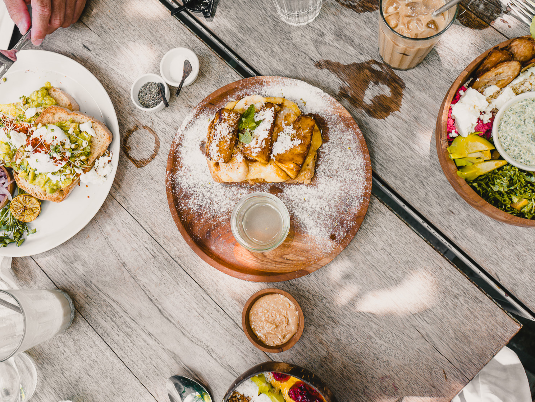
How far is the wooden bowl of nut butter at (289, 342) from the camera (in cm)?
90.4
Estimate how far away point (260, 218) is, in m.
0.923
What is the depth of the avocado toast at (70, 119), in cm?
95.1
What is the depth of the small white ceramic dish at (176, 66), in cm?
97.9
